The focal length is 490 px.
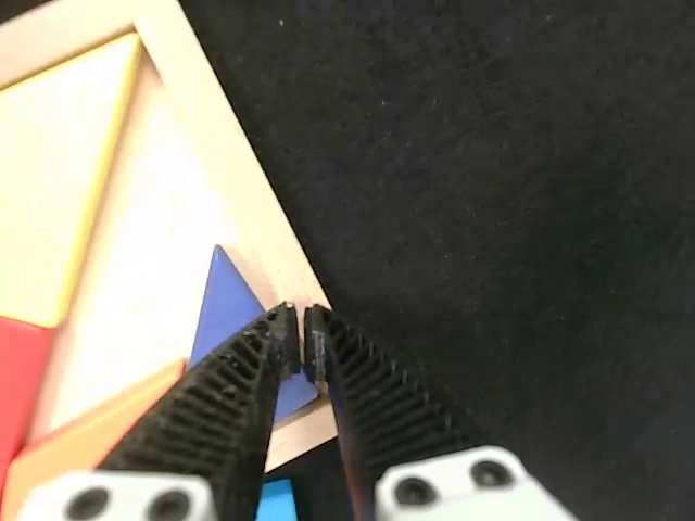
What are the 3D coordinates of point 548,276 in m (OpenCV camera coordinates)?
(0.062, 0.007, 0.148)

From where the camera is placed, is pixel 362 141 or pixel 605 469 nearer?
pixel 362 141

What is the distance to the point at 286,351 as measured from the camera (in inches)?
4.57

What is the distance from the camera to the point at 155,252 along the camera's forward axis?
12.6cm

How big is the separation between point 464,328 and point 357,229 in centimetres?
4.5

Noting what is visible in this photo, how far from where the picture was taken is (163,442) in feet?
0.27

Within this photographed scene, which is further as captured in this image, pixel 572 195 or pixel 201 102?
pixel 572 195

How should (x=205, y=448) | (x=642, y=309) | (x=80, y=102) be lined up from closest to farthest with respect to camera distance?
1. (x=205, y=448)
2. (x=80, y=102)
3. (x=642, y=309)

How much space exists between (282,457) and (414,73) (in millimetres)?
112

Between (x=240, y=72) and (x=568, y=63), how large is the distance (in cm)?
8.7

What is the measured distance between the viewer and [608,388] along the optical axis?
0.16m

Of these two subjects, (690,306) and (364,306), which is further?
(690,306)

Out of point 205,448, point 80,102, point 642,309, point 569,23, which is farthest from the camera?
point 642,309

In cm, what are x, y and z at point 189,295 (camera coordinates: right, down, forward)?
(-4.0, 1.1, 13.0)

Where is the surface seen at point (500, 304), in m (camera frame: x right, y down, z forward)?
(0.047, 0.015, 0.147)

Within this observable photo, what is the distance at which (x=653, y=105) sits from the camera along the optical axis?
14.1 centimetres

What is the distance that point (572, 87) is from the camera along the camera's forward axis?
5.33 inches

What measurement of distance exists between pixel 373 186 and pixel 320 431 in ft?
0.23

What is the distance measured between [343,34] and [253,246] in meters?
0.06

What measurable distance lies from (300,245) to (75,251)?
0.178ft

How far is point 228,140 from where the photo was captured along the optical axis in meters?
0.12

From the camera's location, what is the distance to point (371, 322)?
0.459ft

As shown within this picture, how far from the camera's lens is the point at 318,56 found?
0.397 ft
